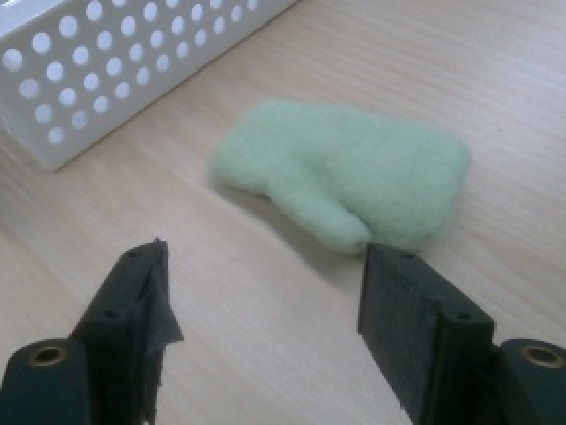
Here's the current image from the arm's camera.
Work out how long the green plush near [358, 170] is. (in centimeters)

11.6 centimeters

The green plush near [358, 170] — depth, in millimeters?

206 millimeters

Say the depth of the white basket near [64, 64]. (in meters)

0.211 meters

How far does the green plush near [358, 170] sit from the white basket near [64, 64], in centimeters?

14.8 centimeters

